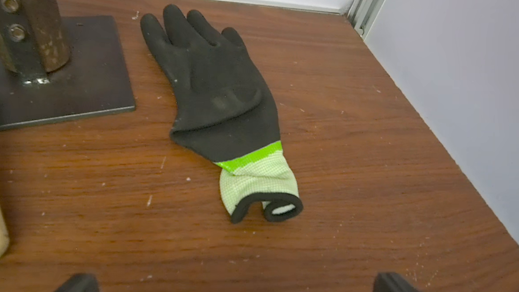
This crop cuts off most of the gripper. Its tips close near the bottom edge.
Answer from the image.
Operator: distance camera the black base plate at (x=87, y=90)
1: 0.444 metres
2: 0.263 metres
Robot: 2
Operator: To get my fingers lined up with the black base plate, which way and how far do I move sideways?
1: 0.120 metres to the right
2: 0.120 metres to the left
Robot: 2
